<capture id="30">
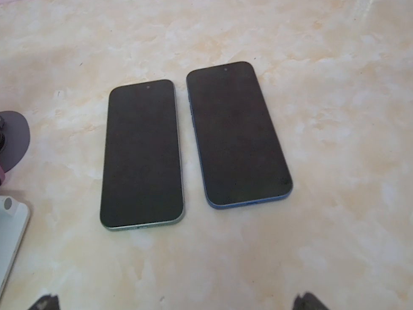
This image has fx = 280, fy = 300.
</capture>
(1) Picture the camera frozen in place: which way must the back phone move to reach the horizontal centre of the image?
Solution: right
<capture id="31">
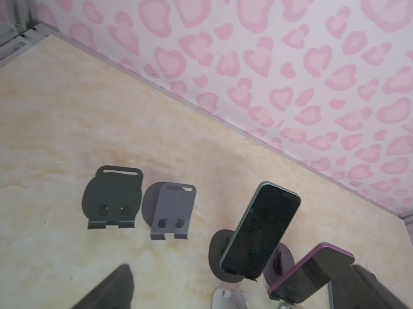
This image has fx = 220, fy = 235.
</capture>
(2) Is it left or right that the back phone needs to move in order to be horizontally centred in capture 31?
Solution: left
